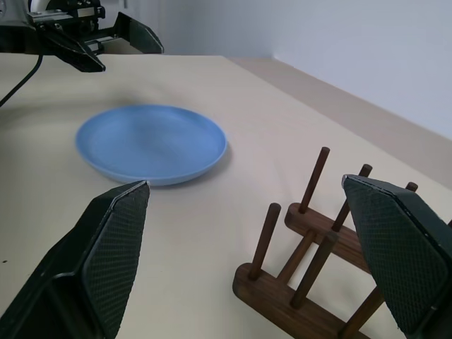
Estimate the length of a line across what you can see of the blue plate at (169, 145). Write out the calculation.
Physical span ≈ 18.0 cm
Opposite edges: (76, 145), (227, 145)
Apparent span = 227 - 76 = 151 px
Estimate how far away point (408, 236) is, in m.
0.068
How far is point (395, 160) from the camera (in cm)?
43.5
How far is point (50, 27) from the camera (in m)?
0.279
